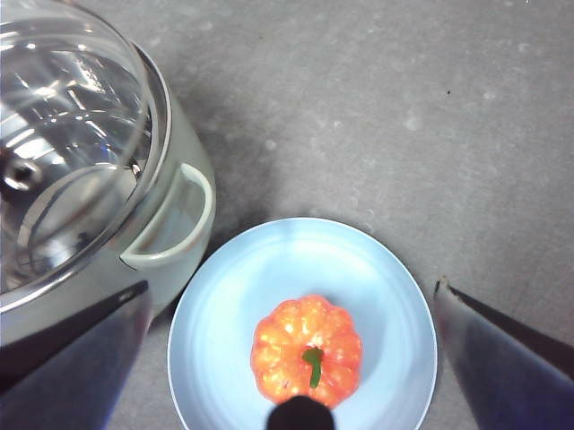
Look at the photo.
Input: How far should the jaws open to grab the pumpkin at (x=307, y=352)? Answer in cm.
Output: 7.4 cm
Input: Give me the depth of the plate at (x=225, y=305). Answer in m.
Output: 0.341 m
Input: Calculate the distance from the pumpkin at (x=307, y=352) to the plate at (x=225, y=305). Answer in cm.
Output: 10.0 cm
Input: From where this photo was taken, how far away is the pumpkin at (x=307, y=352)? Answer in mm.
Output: 267 mm
